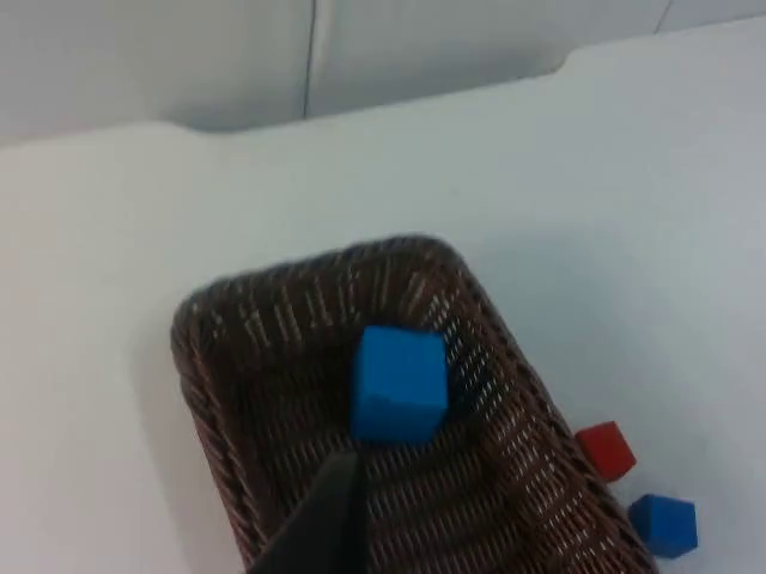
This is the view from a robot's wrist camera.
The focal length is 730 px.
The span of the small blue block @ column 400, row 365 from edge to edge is 54 mm.
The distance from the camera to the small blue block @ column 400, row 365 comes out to 426 mm.
